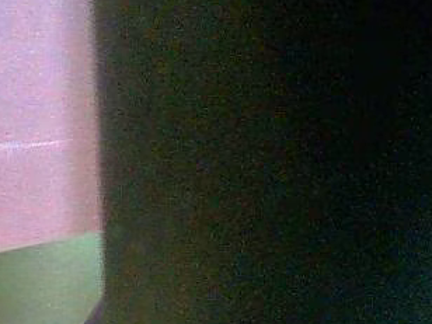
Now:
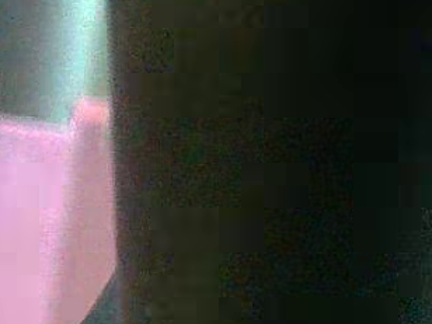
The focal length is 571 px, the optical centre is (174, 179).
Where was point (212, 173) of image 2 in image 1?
moved
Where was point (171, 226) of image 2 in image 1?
moved
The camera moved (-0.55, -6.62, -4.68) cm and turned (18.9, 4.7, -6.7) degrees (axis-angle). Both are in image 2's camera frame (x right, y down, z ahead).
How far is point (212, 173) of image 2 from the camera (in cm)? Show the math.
Same point in image 1: it moved, so can't triangulate
Depth: about 6.2 cm
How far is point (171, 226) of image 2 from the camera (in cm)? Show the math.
Same point in image 1: it moved, so can't triangulate
Depth: about 6.6 cm
